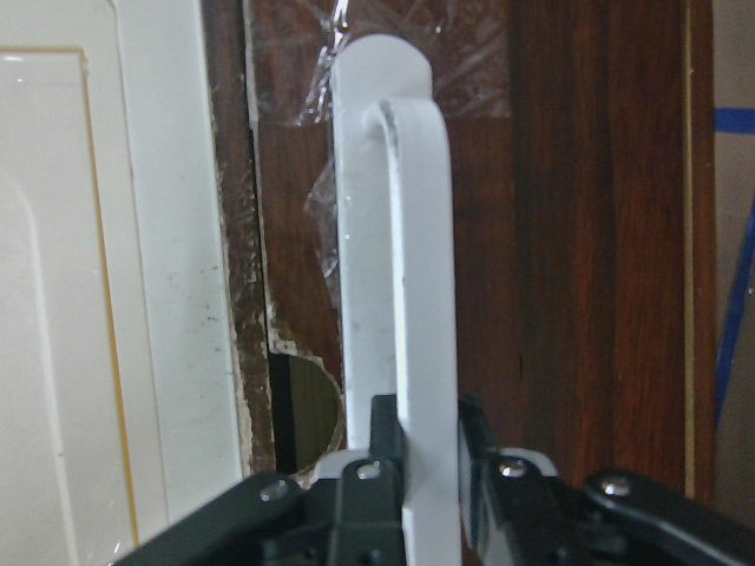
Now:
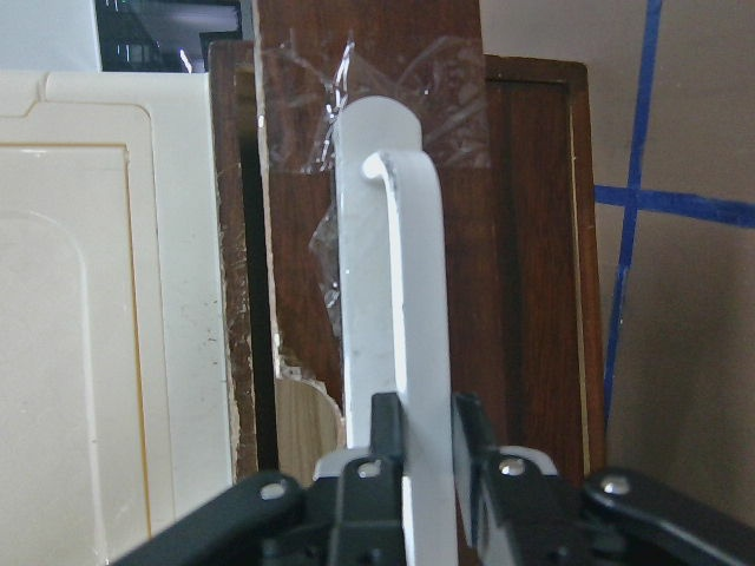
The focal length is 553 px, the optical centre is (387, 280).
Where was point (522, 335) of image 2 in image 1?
[616, 308]
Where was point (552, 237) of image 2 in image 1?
[659, 178]
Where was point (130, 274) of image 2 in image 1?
[97, 231]
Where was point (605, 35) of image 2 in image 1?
out of view
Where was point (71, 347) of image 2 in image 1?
[22, 331]
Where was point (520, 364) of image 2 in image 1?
[614, 346]
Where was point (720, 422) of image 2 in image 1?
out of view
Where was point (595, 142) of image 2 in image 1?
[718, 48]
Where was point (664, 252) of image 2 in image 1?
out of view
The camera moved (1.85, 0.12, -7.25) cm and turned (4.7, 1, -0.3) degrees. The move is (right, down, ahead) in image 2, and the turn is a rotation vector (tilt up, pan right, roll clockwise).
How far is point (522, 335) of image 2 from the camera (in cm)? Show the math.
Match in image 1: (616, 308)
Lens distortion: small
Without the rotation = (616, 308) rotated by (-4.7, -1, 0.3) degrees = (606, 355)
Parallax in x = 606 - 522 = 84 px
Pixels from centre = 606 - 387 = 219 px
Depth = (focal length * move right - pixels from centre * move ahead) / parallax = (553 * 1.85 - 219 * (-7.25)) / 84 = (1023.05 - (-1587.75)) / 84 = 2610.8 / 84 = 31.1 cm
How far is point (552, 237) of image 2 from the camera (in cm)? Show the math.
Match in image 1: (659, 178)
Lens distortion: small
Without the rotation = (659, 178) rotated by (-4.7, -1, 0.3) degrees = (644, 226)
Parallax in x = 644 - 552 = 92 px
Pixels from centre = 644 - 387 = 257 px
Depth = (focal length * move right - pixels from centre * move ahead) / parallax = (553 * 1.85 - 257 * (-7.25)) / 92 = (1023.05 - (-1863.25)) / 92 = 2886.3 / 92 = 31.4 cm
